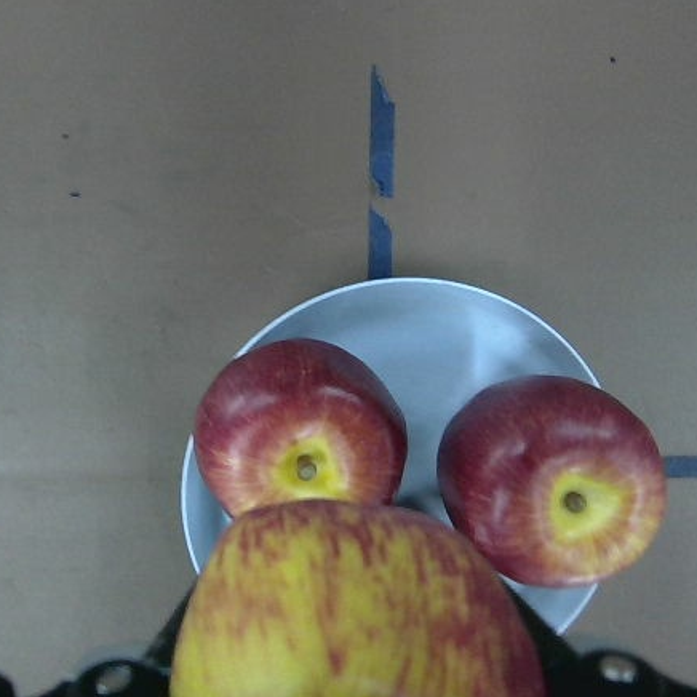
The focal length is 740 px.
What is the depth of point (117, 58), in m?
0.301
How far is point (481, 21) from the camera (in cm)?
30.1
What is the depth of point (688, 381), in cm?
32.4
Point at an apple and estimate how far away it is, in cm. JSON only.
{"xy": [550, 470], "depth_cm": 25.5}
